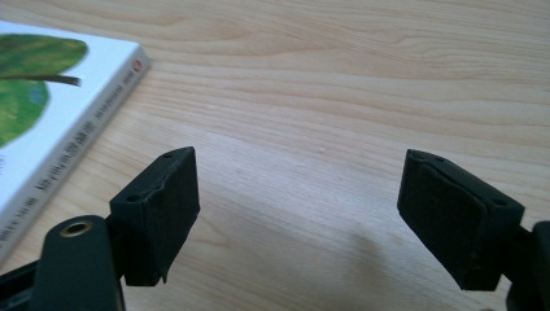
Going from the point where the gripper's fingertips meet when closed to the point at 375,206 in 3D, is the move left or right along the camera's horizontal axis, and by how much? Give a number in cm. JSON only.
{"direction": "right", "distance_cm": 3.5}

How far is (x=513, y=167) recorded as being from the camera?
13.1 centimetres

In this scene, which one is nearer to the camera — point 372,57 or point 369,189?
point 369,189

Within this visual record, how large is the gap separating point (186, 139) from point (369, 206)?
0.310 ft

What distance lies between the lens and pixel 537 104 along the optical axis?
15.0 cm

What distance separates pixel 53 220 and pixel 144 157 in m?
0.046

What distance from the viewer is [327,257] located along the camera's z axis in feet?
0.371

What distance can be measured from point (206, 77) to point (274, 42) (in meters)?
0.050

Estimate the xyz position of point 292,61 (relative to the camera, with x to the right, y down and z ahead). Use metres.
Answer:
(0.011, -0.057, 0.173)

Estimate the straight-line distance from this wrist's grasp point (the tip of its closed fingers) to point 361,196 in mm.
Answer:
35

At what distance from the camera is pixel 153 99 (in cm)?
16.0

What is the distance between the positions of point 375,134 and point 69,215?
0.149 metres

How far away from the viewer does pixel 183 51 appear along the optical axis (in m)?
0.181

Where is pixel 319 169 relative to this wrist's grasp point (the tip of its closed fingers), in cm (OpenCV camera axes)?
(1.3, 0.0, 2.1)

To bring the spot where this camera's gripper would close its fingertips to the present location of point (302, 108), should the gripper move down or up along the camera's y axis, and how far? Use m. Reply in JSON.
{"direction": "up", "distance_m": 0.032}

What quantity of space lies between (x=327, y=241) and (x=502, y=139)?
0.342ft

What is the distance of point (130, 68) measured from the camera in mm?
159

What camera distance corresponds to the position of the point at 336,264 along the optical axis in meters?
0.111

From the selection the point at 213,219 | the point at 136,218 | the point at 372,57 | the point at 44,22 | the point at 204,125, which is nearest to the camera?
the point at 136,218

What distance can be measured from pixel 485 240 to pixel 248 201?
88 mm

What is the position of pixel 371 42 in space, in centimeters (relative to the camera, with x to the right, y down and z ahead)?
(6.2, -7.3, 18.0)

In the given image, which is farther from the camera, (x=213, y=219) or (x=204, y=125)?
(x=204, y=125)

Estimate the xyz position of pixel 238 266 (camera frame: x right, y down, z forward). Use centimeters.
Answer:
(-1.5, 4.4, 11.2)

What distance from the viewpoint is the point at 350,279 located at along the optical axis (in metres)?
0.108

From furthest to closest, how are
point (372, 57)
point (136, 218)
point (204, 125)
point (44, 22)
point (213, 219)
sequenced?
point (44, 22) → point (372, 57) → point (204, 125) → point (213, 219) → point (136, 218)

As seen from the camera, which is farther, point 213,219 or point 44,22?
point 44,22

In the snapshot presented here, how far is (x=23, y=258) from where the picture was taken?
0.116 meters
